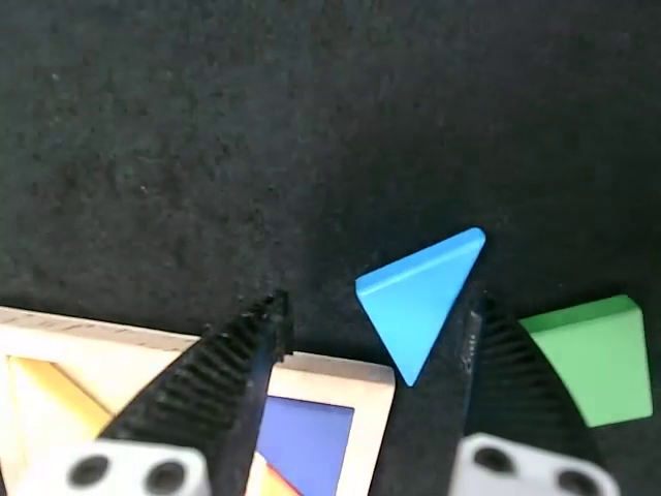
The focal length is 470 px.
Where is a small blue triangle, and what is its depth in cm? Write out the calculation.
Position in the image: (407, 297)
Endpoints: (373, 271), (450, 309)
Size in pixels = sqrt((450 - 373)^2 + (309 - 271)^2) = 86 px
True size ≈ 2.3 cm
Distance from the camera = focal length * true size / size in pixels = 470 * 2.3 / 86 = 12.6 cm
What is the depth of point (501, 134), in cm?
10.9
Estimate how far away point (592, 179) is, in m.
0.11
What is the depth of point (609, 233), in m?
0.12
